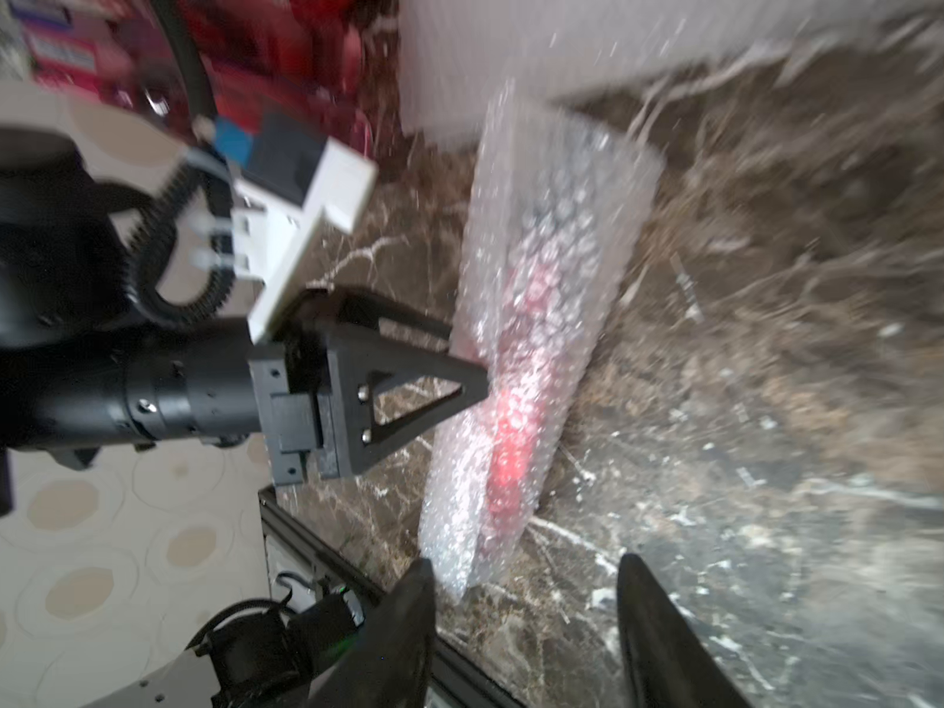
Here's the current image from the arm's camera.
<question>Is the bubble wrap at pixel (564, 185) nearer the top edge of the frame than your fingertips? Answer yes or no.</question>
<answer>Yes</answer>
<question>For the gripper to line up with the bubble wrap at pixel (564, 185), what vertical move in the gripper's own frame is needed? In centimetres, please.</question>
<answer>7.0 centimeters up</answer>
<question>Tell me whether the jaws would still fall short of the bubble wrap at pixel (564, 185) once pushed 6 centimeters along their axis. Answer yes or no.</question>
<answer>Yes</answer>
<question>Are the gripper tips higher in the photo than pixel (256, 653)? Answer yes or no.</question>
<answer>Yes</answer>
